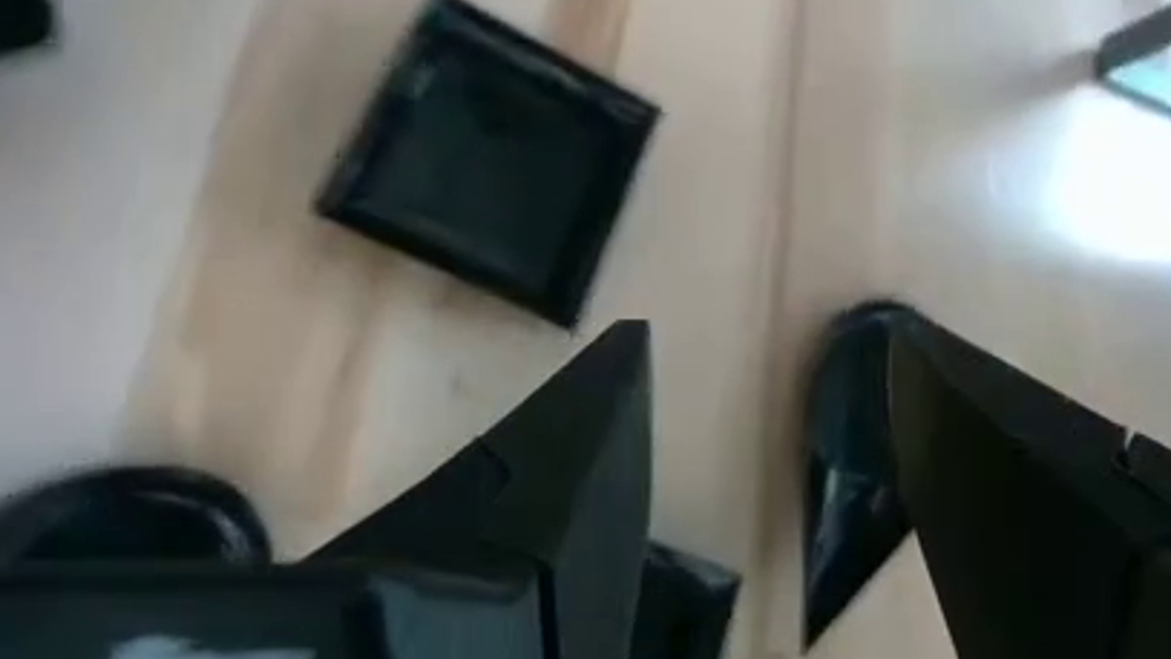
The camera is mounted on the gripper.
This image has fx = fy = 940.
the small square black plate near (481, 182) width, estimated:
6.0 cm
